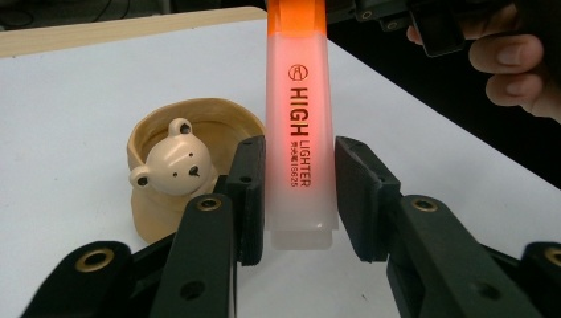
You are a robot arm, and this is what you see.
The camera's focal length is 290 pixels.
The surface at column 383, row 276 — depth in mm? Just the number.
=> 210
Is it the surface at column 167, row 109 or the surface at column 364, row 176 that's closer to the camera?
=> surface at column 364, row 176
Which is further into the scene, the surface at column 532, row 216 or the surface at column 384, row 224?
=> surface at column 532, row 216
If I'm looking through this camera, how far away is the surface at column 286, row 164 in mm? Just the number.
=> 97
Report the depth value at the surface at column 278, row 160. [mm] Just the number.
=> 98
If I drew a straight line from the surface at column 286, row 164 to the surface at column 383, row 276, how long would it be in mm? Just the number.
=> 160
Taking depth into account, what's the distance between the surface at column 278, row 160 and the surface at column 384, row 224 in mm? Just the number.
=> 39
